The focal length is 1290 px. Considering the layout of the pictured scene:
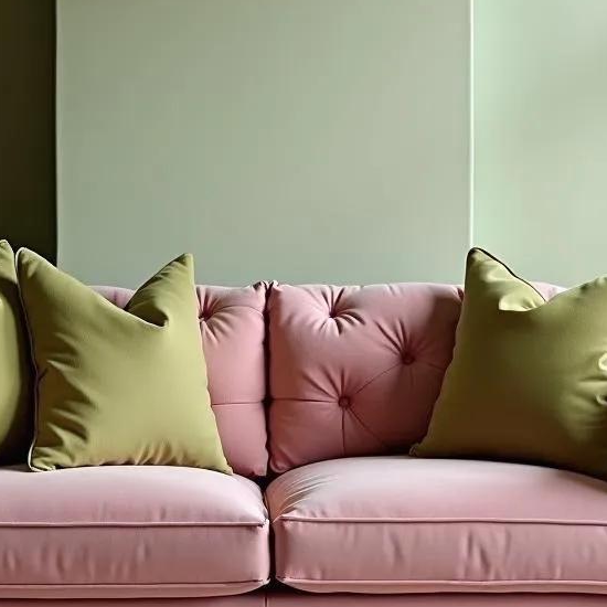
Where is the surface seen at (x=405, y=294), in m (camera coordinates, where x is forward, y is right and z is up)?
(3.07, 0.24, 0.02)

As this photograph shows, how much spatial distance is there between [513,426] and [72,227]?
1.27 metres

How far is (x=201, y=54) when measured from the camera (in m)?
3.30

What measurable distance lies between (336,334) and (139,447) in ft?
1.87

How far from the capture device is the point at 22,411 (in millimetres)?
2767

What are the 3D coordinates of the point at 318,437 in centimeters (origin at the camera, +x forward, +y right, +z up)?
(296, 3, -31)

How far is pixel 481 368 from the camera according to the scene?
2779 millimetres

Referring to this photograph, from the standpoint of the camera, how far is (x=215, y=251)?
3.33m

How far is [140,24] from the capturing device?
10.8ft

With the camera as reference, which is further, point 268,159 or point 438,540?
point 268,159

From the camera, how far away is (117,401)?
2.68 meters

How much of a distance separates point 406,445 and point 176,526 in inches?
29.1

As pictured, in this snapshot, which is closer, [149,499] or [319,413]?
[149,499]

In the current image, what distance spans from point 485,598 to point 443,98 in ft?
4.50

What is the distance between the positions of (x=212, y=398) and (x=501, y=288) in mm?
701

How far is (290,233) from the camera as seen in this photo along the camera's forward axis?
3.34m

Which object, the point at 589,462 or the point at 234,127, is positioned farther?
the point at 234,127

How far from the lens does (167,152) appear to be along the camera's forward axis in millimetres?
3305

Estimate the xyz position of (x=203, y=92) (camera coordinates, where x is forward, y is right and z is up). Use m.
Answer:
(3.31, -0.26, 0.55)

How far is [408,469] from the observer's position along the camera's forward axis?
8.61ft

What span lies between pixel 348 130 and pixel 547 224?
0.60m
